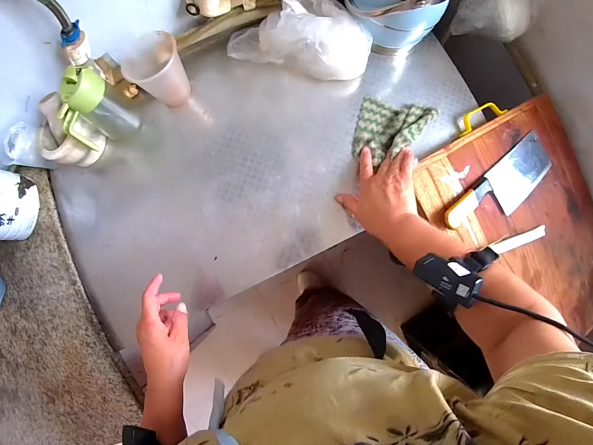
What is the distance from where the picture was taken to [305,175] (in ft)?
1.651

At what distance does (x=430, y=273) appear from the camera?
305 mm

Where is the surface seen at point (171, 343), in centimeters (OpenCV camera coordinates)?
(-14.8, 13.9, 34.3)

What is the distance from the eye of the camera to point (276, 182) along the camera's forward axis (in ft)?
1.649

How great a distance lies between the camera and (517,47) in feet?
1.708

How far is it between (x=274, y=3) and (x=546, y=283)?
2.371 feet

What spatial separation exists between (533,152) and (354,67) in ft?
1.223

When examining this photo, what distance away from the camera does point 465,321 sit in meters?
0.319

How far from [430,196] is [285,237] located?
234 millimetres

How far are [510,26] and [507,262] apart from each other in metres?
0.431

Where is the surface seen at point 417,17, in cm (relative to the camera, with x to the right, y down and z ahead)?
(18.3, -32.8, 41.6)

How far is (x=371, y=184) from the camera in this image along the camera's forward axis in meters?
0.448

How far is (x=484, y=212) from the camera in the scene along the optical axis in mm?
482

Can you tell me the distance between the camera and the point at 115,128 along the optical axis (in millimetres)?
507

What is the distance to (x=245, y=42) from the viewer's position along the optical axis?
493 mm

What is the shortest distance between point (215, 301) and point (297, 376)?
0.295 m

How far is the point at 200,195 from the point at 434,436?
0.455 meters

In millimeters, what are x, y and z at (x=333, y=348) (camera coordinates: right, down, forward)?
(43, 155, 378)
